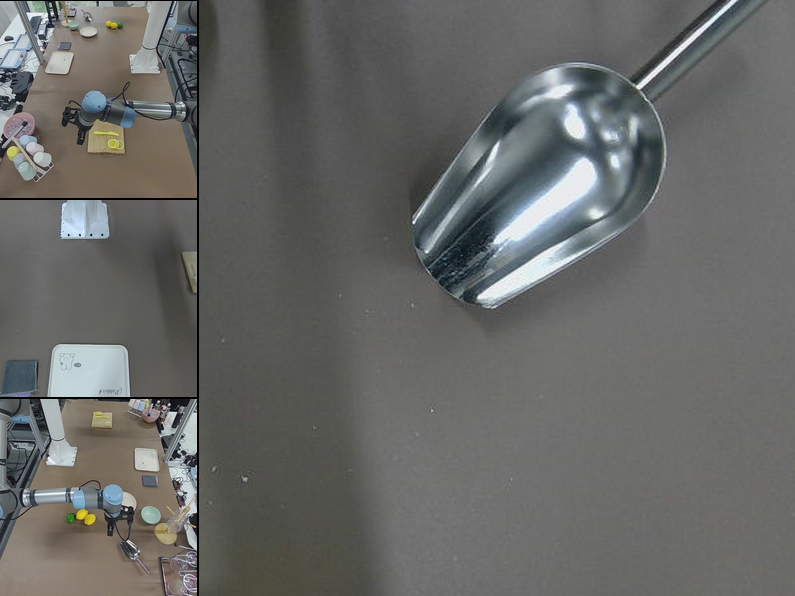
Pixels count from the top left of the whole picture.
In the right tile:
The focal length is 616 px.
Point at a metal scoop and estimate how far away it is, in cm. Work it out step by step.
Location: (547, 201)
Edges: (552, 66), (661, 175)
Size in pixels = √((661 − 552)² + (175 − 66)²) = 154 px
Physical size ≈ 8.4 cm
Depth = focal length × physical size ÷ size in pixels = 616 × 8.4 ÷ 154 = 33.6 cm
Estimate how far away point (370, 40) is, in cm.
37.6
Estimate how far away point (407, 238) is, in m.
0.371
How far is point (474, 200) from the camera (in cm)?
34.9
